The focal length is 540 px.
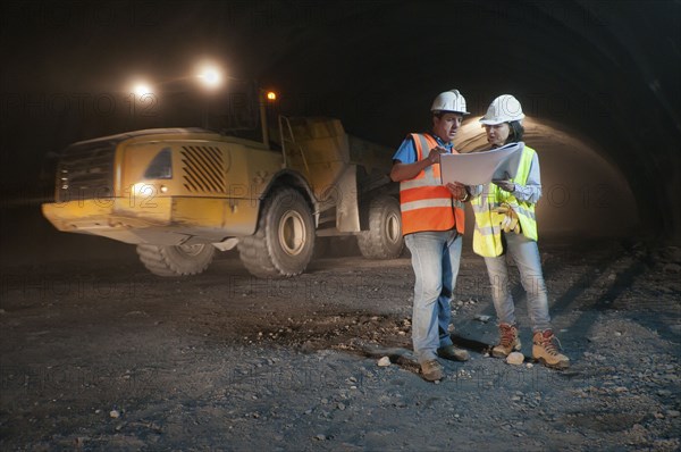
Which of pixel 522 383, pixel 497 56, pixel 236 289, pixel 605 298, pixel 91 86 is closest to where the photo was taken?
pixel 522 383

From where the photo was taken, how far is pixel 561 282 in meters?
6.05

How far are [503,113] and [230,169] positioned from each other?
3611 millimetres

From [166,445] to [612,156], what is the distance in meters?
13.4

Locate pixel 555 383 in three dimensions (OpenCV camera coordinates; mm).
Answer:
(1167, 853, 2912)

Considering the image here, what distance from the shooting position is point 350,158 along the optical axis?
826cm

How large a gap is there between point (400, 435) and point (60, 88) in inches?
320

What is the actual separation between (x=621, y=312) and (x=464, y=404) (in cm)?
253

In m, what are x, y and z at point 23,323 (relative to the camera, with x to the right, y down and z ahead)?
(-2.73, 0.83, 4.62)

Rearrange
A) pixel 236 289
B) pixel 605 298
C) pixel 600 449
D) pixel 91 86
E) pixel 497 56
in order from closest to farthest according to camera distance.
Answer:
pixel 600 449 < pixel 605 298 < pixel 236 289 < pixel 91 86 < pixel 497 56

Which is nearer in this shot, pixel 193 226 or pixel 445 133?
pixel 445 133

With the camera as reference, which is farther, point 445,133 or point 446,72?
point 446,72

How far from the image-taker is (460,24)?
30.9ft

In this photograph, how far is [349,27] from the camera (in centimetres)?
951

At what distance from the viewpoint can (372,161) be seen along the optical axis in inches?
362

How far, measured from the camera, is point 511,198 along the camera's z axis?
3.27 metres

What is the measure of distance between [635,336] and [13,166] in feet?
29.6

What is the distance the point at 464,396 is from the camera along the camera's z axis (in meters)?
2.77

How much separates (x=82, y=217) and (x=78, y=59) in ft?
11.7

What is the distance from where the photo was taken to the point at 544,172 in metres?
22.4

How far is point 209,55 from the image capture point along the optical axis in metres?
8.82

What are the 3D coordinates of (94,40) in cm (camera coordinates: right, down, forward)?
(-361, -272, 788)

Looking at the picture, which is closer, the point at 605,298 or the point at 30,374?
the point at 30,374
